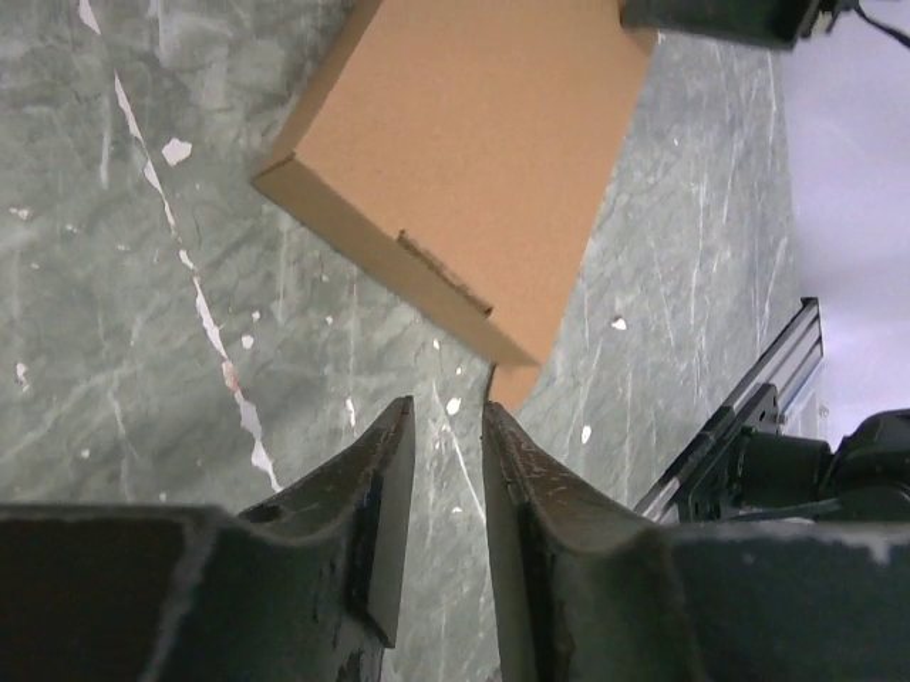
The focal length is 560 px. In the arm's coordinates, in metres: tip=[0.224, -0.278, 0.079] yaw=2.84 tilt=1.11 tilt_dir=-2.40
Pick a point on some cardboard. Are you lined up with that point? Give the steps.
Cardboard: pixel (447, 149)
Going straight down, the gripper lands at: (323, 399)
Offset right in the image ≈ 0.027 m
Offset up in the image ≈ 0.087 m
Image right, in the arm's axes = (cos(yaw), sin(yaw)) = (cos(2.84), sin(2.84)) = (-0.955, 0.297)
Image up, in the arm's axes = (-sin(yaw), cos(yaw)) = (-0.297, -0.955)
Move = offset right * image right + offset up * image up = 0.027 * (-0.955, 0.297) + 0.087 * (-0.297, -0.955) = (-0.052, -0.075) m
New position = tip + move = (0.224, -0.278) + (-0.052, -0.075) = (0.172, -0.353) m
Length of the move = sqrt((-0.052)^2 + (-0.075)^2) = 0.091 m
Lined up (within 0.02 m)? 0.091 >= 0.02, so no
